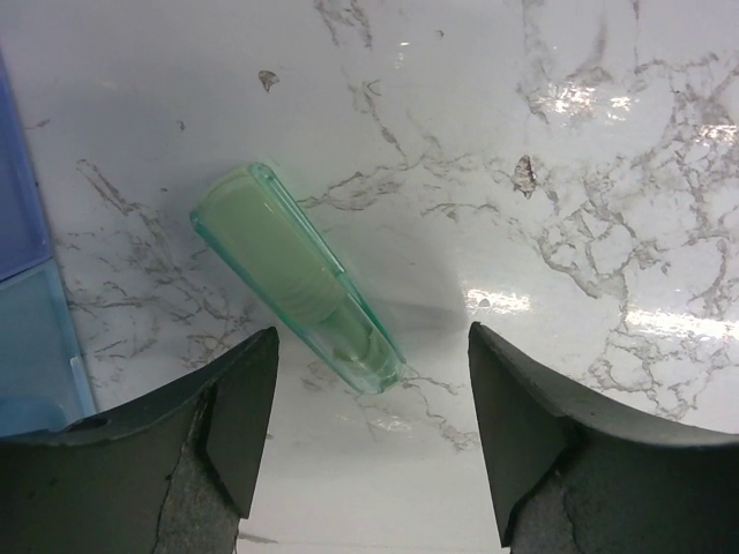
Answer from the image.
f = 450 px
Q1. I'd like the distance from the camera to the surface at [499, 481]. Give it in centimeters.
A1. 11.0

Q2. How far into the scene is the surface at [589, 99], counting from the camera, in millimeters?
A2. 135

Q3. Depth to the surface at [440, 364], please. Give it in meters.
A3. 0.163

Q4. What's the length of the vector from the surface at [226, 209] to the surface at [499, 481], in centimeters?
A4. 10.1

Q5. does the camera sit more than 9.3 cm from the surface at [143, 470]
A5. No.

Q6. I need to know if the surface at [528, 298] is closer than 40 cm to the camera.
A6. Yes.

